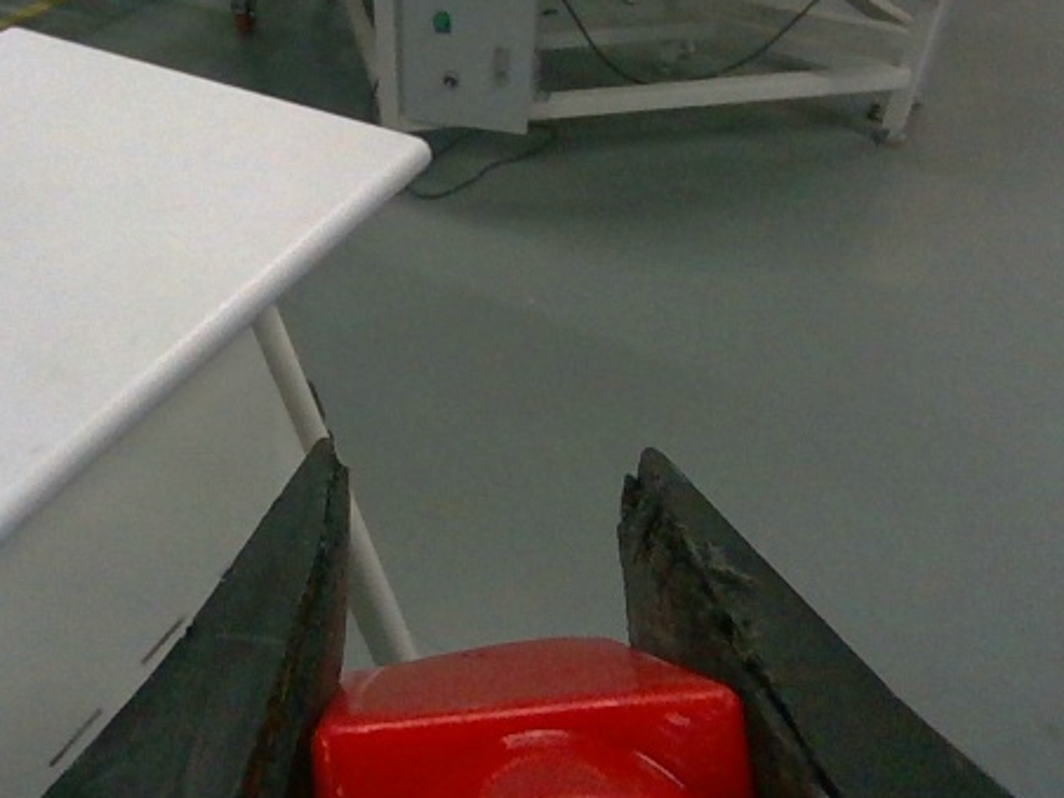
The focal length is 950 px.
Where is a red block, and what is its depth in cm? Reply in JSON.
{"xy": [559, 719], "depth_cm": 6.9}
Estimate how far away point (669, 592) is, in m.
0.081
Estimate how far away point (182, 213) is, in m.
0.657
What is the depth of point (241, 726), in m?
0.063
